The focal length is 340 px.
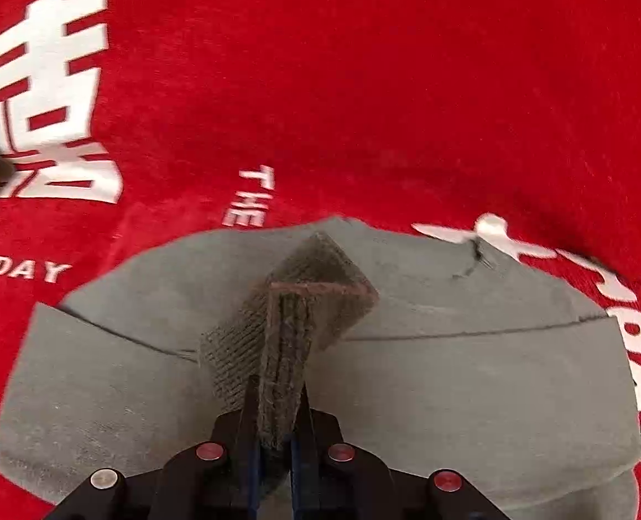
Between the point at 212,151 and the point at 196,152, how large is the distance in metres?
0.019

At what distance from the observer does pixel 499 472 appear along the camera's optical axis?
0.550 feet

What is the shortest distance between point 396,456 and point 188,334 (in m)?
0.158

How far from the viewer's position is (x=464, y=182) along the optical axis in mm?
289

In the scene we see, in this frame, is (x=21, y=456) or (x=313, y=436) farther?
(x=21, y=456)

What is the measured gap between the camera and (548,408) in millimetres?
198

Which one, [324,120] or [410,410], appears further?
[324,120]

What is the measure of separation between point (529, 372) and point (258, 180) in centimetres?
31.1

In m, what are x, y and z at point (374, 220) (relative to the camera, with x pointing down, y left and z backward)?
(-0.039, -0.053, -0.331)

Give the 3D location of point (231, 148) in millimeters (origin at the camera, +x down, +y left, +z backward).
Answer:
(-108, 82, -308)

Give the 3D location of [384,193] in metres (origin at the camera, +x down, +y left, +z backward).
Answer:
(-0.065, -0.062, -0.325)

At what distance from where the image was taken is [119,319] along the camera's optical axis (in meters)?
0.212

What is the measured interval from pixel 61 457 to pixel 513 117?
42.0 cm

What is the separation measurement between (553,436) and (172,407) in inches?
10.52

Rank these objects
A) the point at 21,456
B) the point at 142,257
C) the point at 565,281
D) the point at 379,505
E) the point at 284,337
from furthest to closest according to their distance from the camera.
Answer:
the point at 565,281 → the point at 142,257 → the point at 21,456 → the point at 284,337 → the point at 379,505

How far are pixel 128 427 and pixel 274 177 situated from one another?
269mm

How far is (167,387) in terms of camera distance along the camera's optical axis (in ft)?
0.614

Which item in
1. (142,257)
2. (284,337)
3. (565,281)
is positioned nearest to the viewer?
(284,337)

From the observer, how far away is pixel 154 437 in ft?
0.534

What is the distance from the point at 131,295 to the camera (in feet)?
0.745

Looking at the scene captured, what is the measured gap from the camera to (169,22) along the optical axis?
24.3 centimetres

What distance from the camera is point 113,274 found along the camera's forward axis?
0.232m
